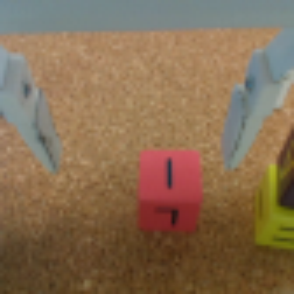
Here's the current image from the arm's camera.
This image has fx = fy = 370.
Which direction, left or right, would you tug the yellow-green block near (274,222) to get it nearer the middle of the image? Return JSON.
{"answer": "left"}
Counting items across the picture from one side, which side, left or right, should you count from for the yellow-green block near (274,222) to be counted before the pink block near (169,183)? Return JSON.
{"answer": "right"}
